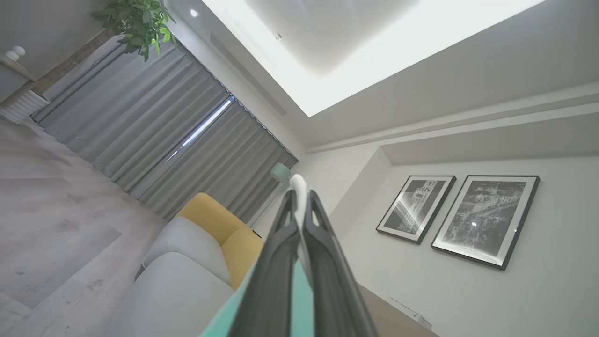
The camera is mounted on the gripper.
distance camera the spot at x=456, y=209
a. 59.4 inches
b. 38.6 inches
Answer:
a.
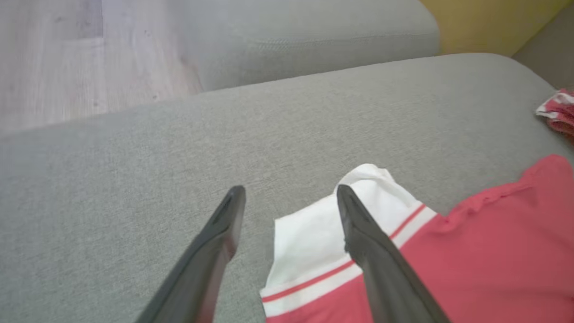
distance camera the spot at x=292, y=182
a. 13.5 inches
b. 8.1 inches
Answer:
b.
